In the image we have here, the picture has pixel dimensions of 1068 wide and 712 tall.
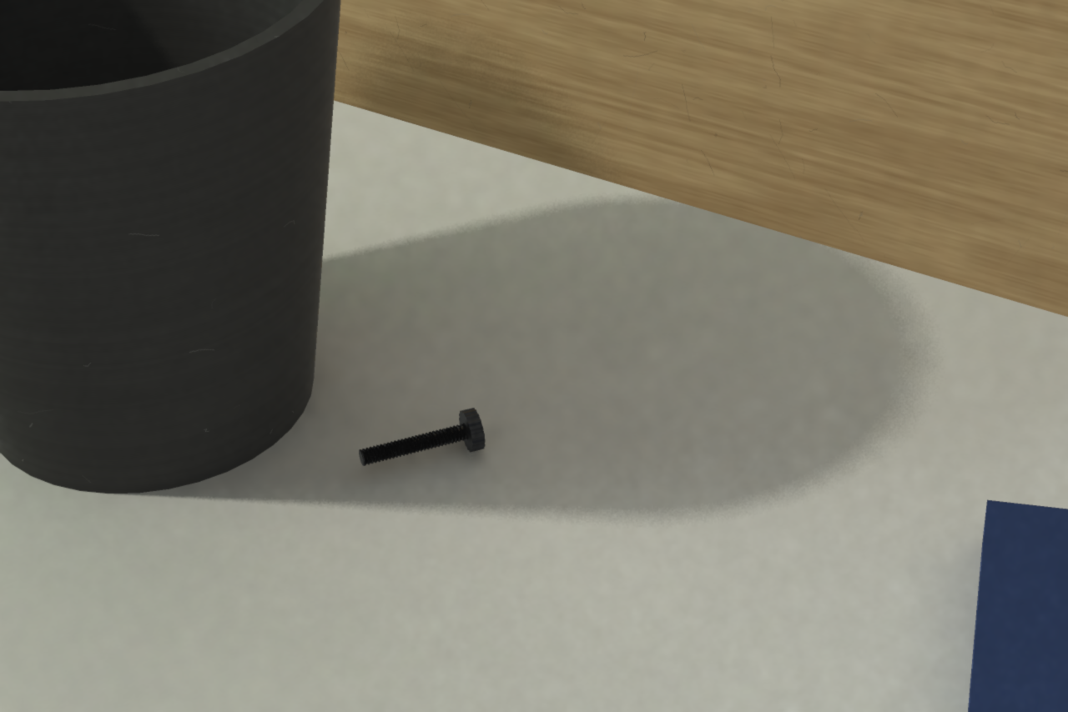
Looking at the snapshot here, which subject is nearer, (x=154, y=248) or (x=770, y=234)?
(x=154, y=248)

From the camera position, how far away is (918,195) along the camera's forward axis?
69.9 cm

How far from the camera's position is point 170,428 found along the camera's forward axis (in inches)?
13.65

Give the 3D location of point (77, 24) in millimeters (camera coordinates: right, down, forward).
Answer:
(-79, -57, 373)

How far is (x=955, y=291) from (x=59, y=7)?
168 millimetres

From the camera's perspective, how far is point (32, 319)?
0.329 meters

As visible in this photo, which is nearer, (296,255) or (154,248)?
(154,248)

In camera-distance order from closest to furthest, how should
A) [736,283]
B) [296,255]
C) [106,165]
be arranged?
1. [106,165]
2. [296,255]
3. [736,283]

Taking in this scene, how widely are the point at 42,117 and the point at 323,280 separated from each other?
0.110m

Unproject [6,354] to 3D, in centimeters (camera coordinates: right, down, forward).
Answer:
(-8.3, 0.0, 33.7)

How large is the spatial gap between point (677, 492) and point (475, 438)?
35 millimetres

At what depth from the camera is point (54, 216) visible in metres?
0.313

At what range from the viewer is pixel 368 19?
2.601 ft

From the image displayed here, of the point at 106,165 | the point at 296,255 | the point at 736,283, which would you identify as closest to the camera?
the point at 106,165

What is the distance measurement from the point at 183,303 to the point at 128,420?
2.5 centimetres

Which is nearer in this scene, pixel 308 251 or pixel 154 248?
pixel 154 248

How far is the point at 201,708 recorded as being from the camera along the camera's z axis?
0.314m

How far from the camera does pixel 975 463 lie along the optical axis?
0.354 metres

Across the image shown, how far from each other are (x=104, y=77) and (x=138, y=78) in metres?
0.079

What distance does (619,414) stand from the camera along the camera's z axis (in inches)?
14.50

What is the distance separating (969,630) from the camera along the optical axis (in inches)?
12.67

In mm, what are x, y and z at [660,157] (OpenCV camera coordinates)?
(44, -69, 750)
